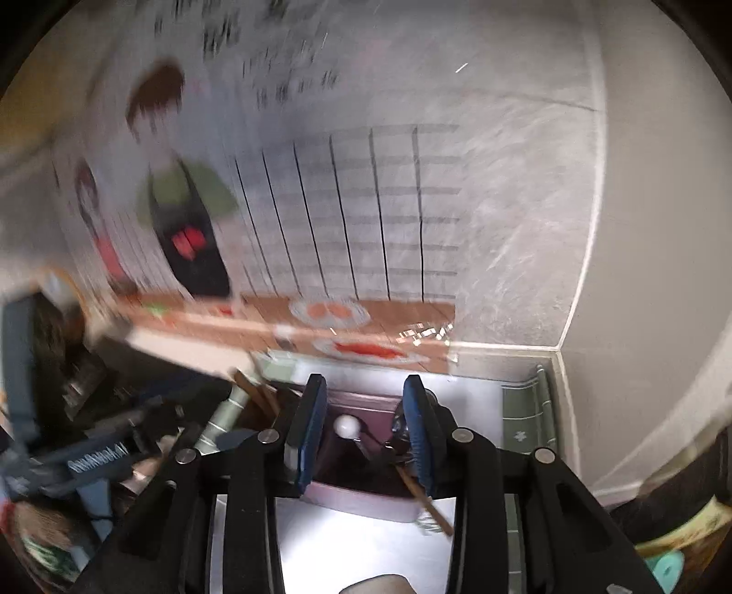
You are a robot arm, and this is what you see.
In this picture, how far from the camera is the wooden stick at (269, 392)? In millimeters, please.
263
